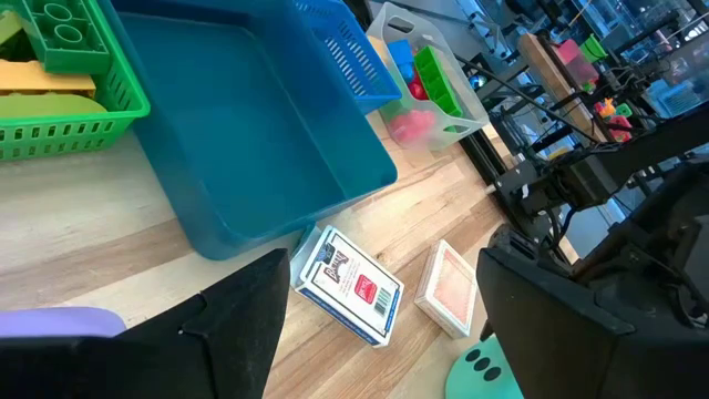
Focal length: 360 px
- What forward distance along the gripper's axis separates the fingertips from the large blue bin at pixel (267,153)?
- Around 24.2 cm.
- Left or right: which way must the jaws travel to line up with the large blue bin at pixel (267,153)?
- Left.
